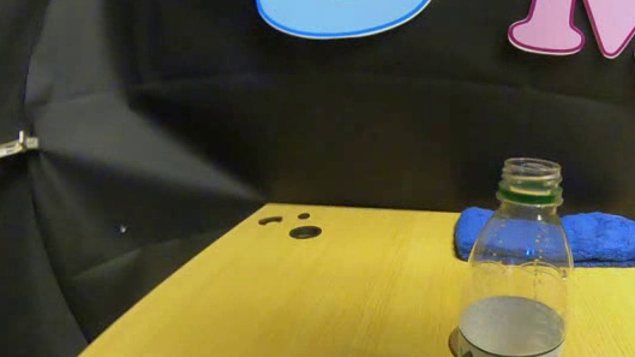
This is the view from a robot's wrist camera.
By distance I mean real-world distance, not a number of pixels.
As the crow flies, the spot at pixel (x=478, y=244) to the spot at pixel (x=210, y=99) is 0.547 meters.
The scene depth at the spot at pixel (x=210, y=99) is 0.612 meters.
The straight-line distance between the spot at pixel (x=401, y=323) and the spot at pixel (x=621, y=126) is 0.455 meters.
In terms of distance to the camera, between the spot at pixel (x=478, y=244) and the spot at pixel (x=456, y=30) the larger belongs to the spot at pixel (x=456, y=30).
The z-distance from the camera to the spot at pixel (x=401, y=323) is 0.352 meters.
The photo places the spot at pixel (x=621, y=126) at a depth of 0.434 meters.
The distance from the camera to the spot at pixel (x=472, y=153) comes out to 0.530 meters.
